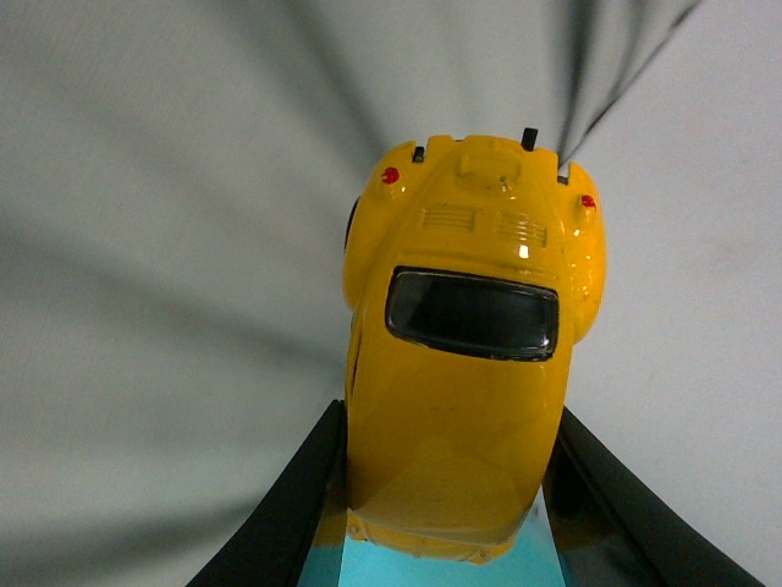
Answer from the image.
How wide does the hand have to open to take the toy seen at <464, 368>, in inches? roughly 1.3 in
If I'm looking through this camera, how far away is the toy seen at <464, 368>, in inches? roughly 2.9 in
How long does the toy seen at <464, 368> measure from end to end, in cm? roughly 7.5 cm
